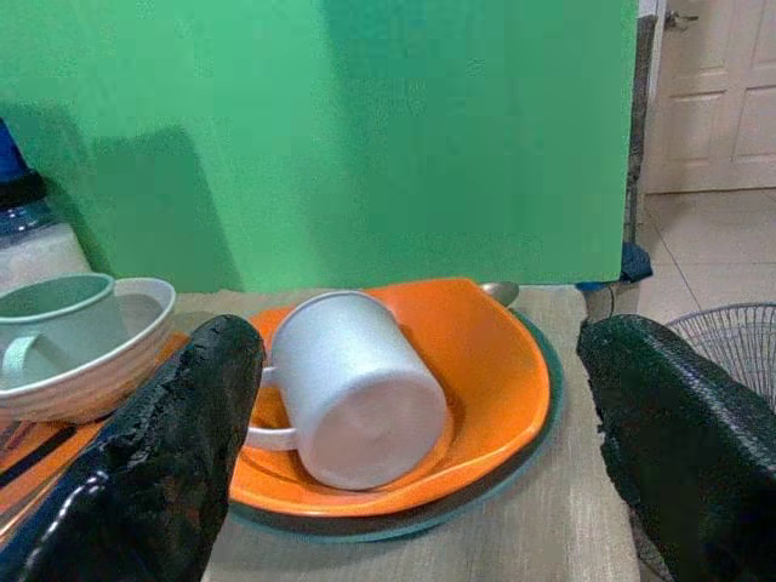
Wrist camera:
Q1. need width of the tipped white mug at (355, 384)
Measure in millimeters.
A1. Looks like 106 millimeters.

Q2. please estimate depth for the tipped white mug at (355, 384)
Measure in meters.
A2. I'd say 0.23 meters.

